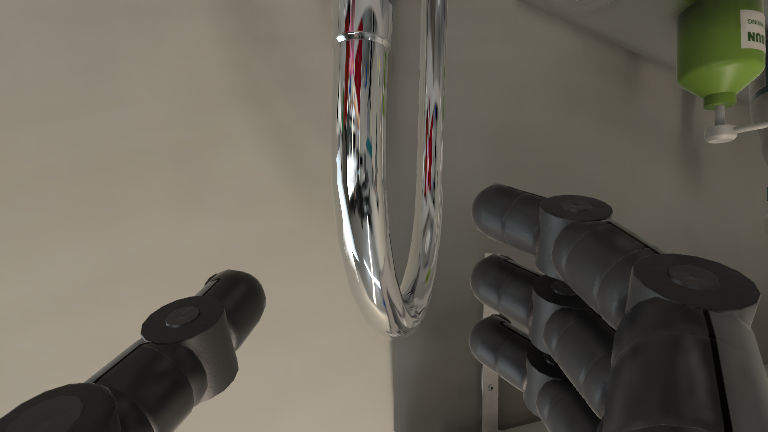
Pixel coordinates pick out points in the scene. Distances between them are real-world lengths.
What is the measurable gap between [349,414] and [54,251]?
0.27 m

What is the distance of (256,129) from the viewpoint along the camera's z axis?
36.4cm

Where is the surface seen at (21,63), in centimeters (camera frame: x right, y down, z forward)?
(-24.2, -10.2, 28.8)

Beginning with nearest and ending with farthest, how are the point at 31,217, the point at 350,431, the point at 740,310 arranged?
the point at 740,310 < the point at 31,217 < the point at 350,431

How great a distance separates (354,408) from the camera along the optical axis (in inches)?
15.66

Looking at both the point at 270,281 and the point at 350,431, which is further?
the point at 350,431

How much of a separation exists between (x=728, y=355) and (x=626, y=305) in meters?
0.02

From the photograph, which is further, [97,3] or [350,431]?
[350,431]

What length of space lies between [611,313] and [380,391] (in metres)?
0.37

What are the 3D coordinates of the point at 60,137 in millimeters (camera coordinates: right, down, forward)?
(-223, -54, 297)

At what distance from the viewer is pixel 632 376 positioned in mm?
56

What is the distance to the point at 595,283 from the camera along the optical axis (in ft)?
0.28

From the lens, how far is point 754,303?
64mm

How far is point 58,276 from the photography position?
0.29 metres

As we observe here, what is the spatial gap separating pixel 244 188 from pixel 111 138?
0.10 metres

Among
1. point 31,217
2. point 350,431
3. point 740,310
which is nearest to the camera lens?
point 740,310

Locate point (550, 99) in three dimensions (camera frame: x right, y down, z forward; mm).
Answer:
(214, -150, 555)

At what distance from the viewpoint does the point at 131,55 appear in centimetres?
32.1

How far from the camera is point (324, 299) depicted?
0.39 metres

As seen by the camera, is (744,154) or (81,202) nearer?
(81,202)

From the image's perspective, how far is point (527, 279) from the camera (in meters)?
0.12

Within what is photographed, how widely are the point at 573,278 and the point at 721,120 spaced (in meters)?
0.58

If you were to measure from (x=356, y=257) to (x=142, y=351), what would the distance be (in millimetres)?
97
